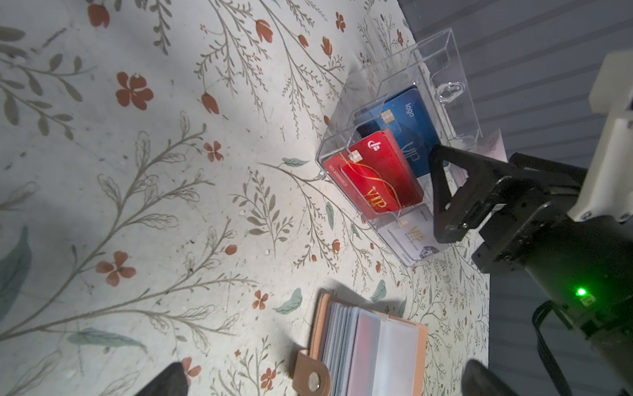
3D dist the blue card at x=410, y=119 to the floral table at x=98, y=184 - 8 in
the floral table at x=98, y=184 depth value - 5 in
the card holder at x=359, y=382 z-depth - 8 in
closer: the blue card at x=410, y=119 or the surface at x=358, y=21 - the blue card at x=410, y=119
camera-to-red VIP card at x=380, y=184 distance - 9 in
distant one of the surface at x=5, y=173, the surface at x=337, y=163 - the surface at x=337, y=163
